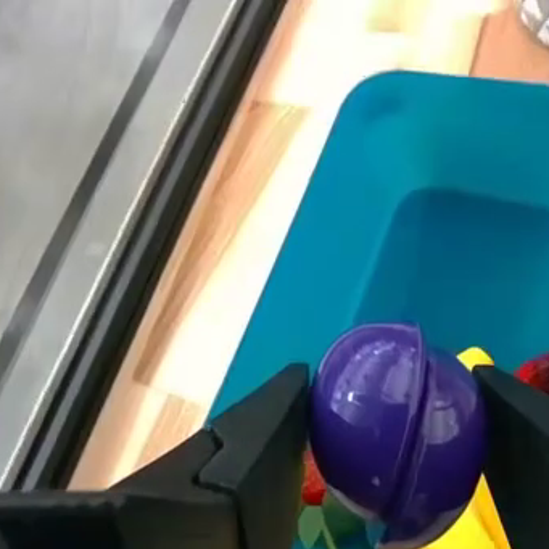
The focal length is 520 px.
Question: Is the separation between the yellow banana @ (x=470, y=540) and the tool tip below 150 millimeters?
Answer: yep

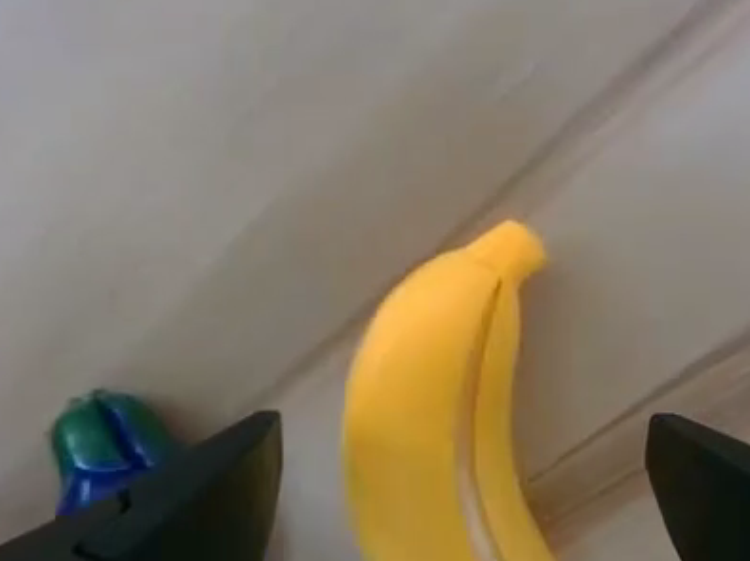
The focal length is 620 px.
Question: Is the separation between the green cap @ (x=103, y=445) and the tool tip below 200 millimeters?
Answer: yep

